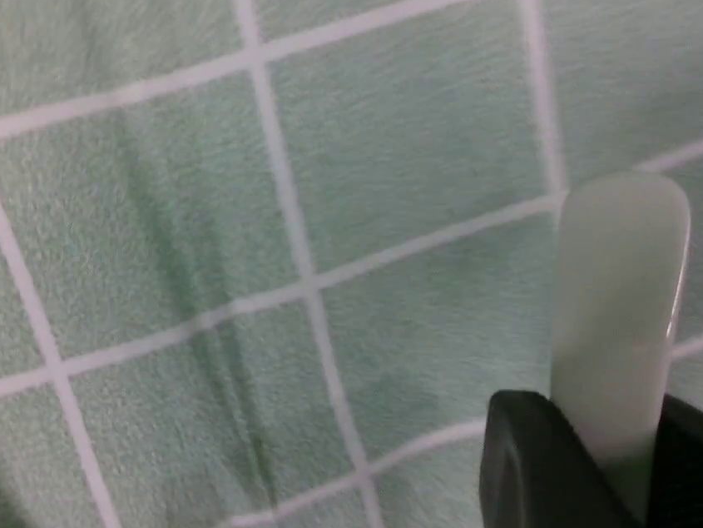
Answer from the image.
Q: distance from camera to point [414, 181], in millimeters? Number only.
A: 117
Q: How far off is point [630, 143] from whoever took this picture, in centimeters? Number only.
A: 12.6
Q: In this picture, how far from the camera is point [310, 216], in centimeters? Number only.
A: 11.5
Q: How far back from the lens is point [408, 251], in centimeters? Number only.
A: 12.0
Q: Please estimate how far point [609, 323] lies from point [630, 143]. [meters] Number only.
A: 0.037
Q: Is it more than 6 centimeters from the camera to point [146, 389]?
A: yes
